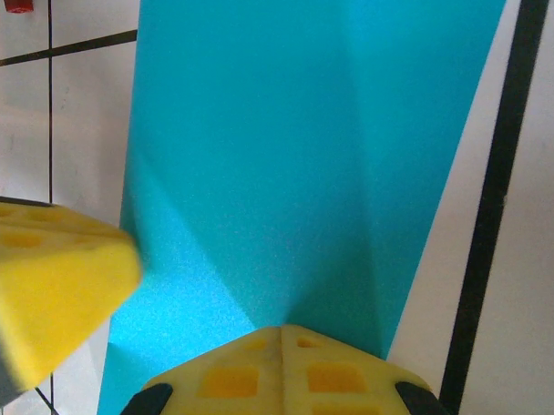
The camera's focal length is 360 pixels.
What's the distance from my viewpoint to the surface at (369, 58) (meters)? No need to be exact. 0.08 m.
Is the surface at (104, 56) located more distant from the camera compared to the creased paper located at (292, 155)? Yes.
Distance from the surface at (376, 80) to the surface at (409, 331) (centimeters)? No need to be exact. 5 cm.
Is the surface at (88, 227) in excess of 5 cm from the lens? Yes.
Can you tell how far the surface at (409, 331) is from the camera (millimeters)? 75 mm.
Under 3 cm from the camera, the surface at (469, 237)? No.
